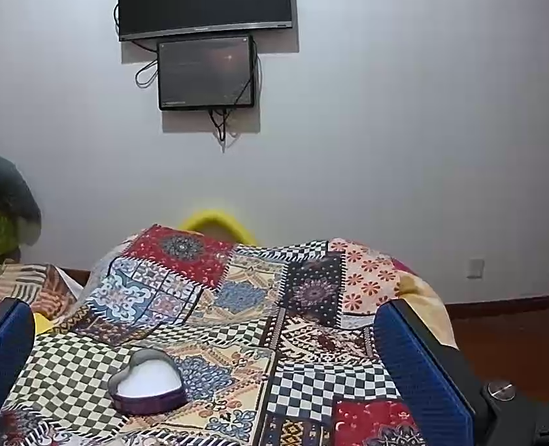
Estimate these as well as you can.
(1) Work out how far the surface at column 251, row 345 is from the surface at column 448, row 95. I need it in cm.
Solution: About 140.4 cm
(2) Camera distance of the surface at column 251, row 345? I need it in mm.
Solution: About 639 mm
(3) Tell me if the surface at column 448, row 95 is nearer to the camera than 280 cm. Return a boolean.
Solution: True
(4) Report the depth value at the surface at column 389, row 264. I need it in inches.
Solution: About 38.1 in
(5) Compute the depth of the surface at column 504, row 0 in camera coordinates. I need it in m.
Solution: About 1.414 m
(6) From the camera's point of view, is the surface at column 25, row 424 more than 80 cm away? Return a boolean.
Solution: False
